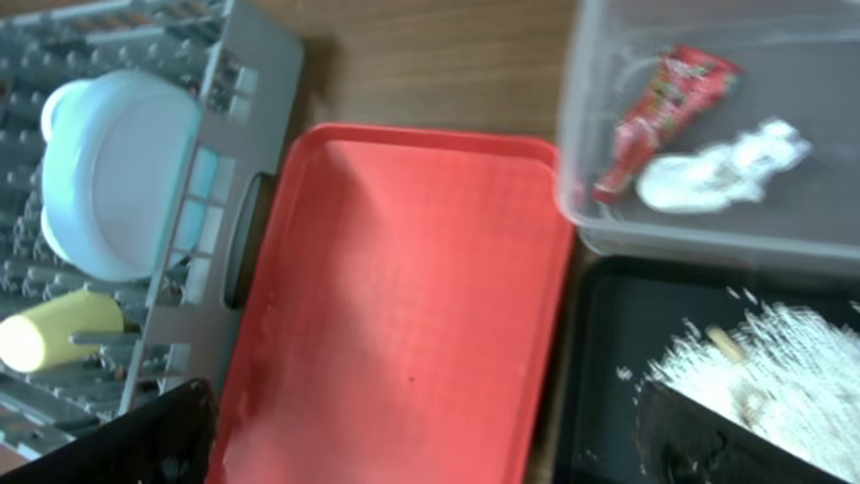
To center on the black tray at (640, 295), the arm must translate right.
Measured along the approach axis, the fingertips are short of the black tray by 20.4 centimeters.
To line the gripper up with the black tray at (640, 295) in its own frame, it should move 15.7 centimeters right and 9.8 centimeters down.
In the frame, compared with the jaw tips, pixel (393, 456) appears lower.
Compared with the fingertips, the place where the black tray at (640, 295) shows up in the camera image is higher.
